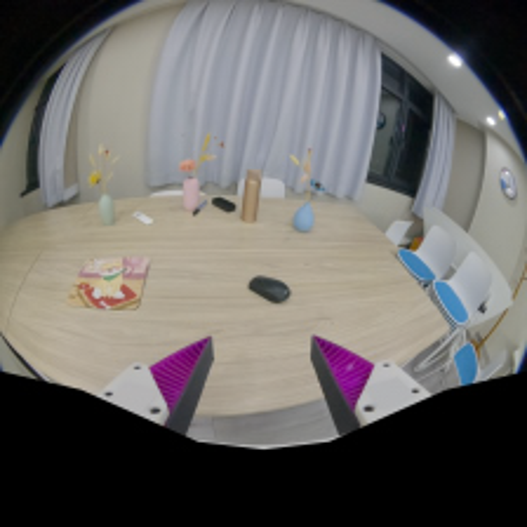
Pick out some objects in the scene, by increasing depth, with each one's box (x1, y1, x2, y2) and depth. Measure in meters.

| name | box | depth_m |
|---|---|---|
| colorful cartoon mouse pad | [68, 256, 148, 311] | 0.447 |
| black computer mouse | [249, 275, 292, 303] | 0.500 |
| green vase | [99, 193, 115, 226] | 0.624 |
| white remote control | [132, 212, 153, 224] | 0.733 |
| pink vase | [184, 176, 200, 212] | 0.776 |
| blue vase | [294, 202, 315, 233] | 0.783 |
| white blue chair | [398, 226, 456, 287] | 1.383 |
| white blue chair | [386, 221, 414, 245] | 1.420 |
| white blue chair | [238, 176, 285, 198] | 1.432 |

